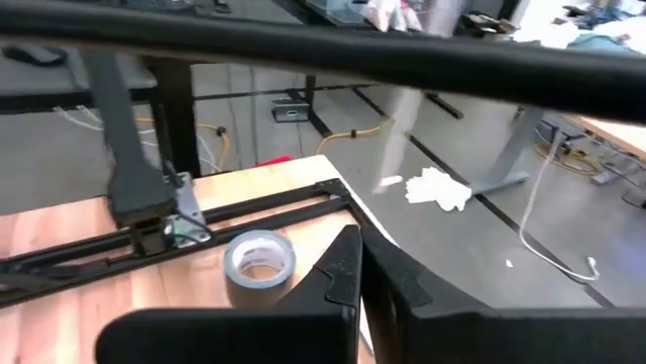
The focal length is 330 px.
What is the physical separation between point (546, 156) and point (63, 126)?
3.521 meters

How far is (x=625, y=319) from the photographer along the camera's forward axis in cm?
3.5

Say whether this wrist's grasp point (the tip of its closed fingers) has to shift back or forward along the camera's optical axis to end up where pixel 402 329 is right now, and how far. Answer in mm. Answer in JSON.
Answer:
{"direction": "back", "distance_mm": 46}

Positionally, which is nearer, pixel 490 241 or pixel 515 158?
pixel 490 241

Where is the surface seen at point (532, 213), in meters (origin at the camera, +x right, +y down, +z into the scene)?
(1.313, 0.199, 2.096)

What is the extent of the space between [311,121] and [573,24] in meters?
1.654

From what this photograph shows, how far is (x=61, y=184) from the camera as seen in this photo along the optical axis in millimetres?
1609

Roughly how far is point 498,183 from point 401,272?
2.357 meters

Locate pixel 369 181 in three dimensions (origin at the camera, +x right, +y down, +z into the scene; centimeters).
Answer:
(25.8, -1.0, 207.7)

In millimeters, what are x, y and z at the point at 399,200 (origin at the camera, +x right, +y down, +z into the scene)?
(423, 107, 1979)

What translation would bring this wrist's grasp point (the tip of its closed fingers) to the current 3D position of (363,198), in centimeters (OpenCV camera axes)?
(19.4, 7.4, 183.2)

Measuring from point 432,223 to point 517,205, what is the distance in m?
0.698

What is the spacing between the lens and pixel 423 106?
3.077 metres

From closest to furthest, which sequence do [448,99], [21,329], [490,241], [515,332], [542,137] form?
1. [515,332]
2. [21,329]
3. [490,241]
4. [542,137]
5. [448,99]

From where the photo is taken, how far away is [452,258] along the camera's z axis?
170.4 centimetres

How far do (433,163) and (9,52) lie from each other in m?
2.190

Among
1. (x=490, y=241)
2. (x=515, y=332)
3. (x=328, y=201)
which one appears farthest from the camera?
(x=490, y=241)

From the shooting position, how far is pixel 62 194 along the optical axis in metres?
1.561

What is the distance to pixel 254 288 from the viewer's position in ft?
1.458

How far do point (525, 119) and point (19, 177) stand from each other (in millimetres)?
2723

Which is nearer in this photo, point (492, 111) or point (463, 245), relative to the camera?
point (463, 245)

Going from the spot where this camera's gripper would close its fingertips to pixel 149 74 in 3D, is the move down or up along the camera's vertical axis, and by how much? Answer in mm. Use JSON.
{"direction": "up", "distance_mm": 263}

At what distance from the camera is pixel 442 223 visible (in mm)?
1884

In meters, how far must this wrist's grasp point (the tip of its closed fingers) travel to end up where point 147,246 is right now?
0.495

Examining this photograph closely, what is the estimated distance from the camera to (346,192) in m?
0.699

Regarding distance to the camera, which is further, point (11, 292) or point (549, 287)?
point (549, 287)

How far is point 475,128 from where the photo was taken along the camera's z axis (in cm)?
286.7
